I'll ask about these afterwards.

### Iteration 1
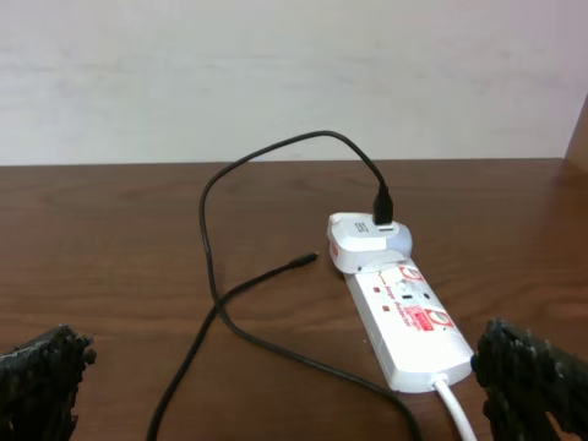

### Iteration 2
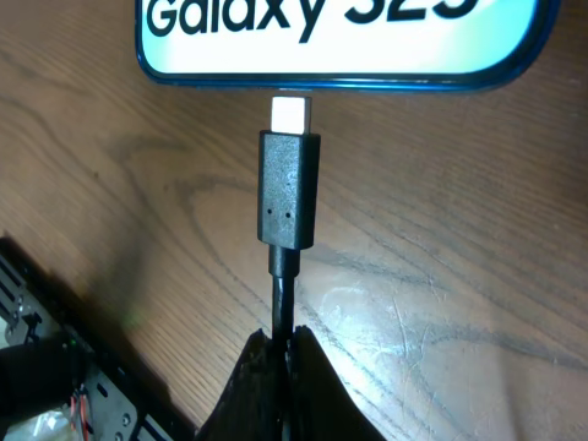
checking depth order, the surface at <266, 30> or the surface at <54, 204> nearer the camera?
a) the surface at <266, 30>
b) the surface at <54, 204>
a)
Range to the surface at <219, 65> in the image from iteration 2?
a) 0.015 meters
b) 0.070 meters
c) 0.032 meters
b)
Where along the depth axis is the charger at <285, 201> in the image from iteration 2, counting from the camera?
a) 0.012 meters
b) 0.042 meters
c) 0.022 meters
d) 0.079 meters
d)
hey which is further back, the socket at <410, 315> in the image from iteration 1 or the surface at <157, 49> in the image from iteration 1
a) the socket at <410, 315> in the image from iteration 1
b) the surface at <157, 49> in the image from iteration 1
b)
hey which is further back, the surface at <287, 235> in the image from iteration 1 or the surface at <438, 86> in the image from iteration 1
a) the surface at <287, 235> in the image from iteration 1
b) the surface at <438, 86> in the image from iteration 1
b)
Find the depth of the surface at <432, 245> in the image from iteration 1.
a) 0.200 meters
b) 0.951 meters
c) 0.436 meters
c)
